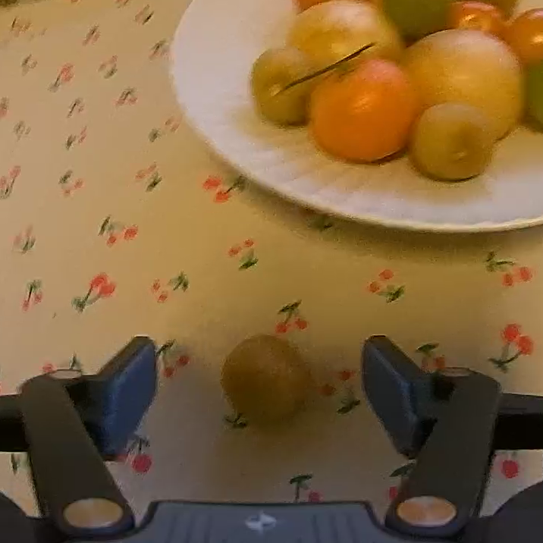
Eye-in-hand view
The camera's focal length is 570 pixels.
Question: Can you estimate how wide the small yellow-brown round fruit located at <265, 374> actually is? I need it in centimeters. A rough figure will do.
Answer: 3 centimeters

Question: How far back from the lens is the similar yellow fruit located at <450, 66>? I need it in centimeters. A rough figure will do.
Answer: 19 centimeters

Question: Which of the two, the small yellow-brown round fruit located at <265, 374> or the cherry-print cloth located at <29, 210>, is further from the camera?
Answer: the cherry-print cloth

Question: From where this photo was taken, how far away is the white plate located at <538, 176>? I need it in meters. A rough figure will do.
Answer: 0.17 meters

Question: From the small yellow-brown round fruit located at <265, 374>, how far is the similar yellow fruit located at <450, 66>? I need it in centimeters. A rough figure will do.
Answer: 12 centimeters

